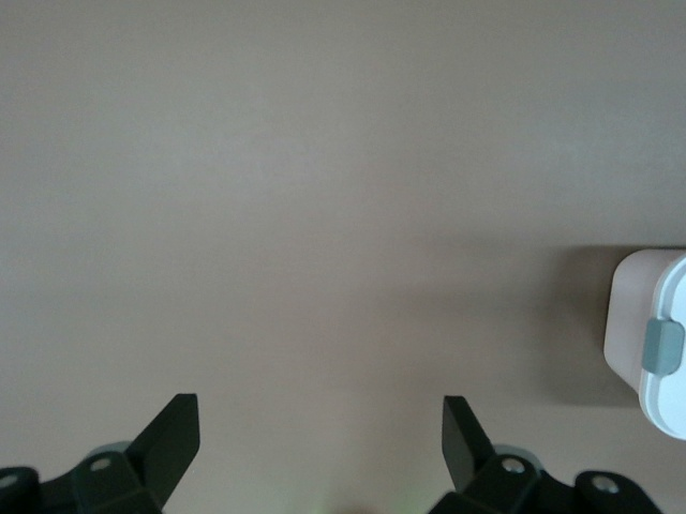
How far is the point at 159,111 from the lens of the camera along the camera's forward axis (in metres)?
0.612

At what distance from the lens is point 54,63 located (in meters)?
0.607

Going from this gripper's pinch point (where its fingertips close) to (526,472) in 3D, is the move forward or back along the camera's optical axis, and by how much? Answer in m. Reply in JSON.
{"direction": "back", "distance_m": 0.063}

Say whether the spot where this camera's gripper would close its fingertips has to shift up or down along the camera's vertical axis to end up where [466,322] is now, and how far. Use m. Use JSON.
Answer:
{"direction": "down", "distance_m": 0.033}

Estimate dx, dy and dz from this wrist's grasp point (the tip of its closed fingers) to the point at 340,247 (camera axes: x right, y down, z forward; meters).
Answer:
(0.001, -0.083, 0.469)

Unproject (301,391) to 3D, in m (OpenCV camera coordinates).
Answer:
(-0.073, 0.212, 0.677)

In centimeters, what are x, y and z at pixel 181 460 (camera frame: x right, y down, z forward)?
(-5.4, 6.5, 13.5)

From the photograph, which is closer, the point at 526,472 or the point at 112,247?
the point at 526,472

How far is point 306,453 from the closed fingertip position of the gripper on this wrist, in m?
0.594

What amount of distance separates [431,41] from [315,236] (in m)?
0.322

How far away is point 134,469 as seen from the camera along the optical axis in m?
0.112

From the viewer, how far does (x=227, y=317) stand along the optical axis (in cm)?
66.1

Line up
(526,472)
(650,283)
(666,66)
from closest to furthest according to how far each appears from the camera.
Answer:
(526,472) → (650,283) → (666,66)

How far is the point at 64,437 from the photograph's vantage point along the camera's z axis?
712mm

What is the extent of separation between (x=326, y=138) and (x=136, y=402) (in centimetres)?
53.5

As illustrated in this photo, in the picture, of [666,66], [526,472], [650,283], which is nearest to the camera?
[526,472]

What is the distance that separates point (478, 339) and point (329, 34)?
0.504 meters

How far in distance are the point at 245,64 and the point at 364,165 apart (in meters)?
0.224

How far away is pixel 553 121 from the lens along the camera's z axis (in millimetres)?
588

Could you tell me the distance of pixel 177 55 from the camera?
597mm

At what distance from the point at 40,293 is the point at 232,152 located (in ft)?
1.298

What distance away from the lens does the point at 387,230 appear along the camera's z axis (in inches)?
24.65

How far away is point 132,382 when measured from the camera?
2.259 ft

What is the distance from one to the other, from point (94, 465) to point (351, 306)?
1.801 ft

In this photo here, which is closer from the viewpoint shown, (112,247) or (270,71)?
(270,71)

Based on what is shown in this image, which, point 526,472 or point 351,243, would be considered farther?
point 351,243

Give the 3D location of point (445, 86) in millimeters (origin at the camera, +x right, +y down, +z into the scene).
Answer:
(141, -249, 587)
